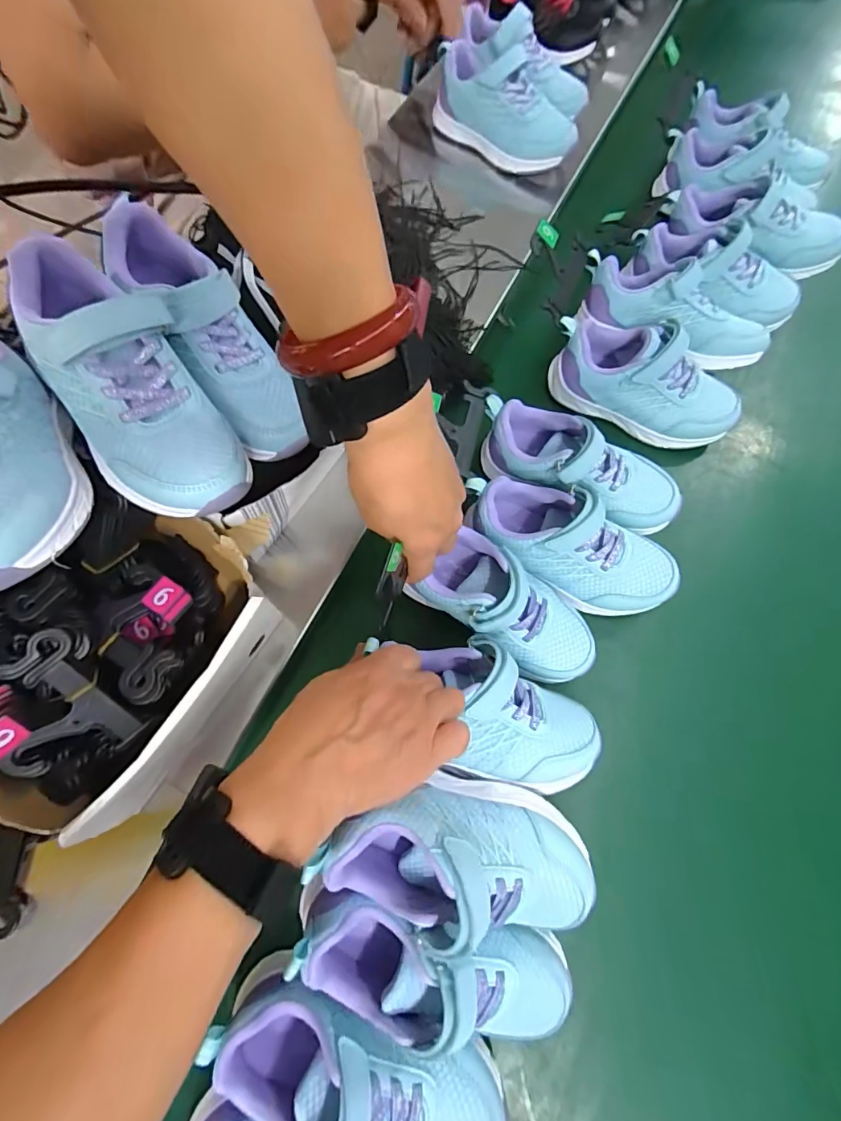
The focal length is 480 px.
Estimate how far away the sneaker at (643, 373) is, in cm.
45.1
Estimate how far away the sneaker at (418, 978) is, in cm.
28.4
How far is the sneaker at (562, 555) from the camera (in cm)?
39.3
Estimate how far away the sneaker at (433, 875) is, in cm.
28.8
